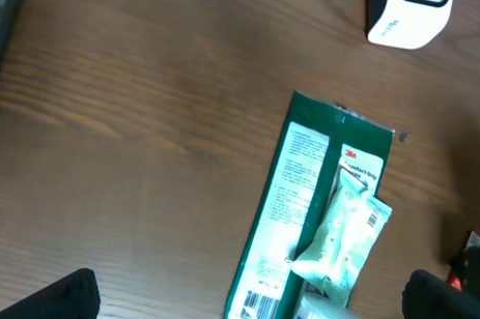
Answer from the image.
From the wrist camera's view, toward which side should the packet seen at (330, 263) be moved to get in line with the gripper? left
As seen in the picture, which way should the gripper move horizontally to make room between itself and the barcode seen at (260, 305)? left
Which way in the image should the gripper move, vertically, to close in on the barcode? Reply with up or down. down
